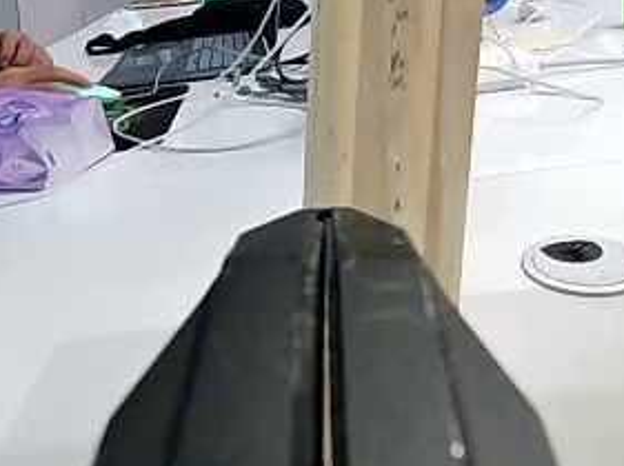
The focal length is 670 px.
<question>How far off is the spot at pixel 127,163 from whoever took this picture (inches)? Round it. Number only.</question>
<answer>23</answer>
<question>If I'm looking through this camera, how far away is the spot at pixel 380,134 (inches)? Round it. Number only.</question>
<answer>6</answer>
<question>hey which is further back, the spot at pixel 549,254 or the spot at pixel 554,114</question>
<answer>spot at pixel 554,114</answer>
